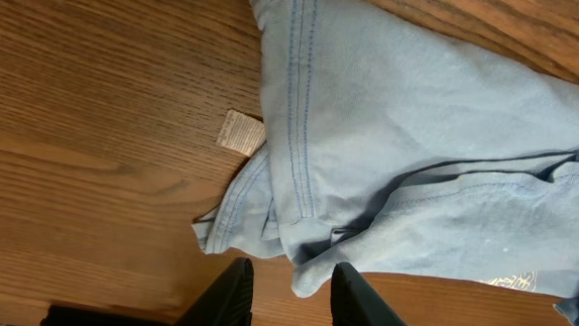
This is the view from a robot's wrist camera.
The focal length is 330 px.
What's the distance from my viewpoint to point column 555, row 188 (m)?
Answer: 0.199
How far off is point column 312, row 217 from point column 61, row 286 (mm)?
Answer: 250
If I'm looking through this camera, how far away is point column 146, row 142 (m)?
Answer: 0.200
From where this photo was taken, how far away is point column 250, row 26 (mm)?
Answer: 157
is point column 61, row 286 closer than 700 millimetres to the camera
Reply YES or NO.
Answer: YES
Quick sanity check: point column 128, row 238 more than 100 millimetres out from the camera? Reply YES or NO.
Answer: YES
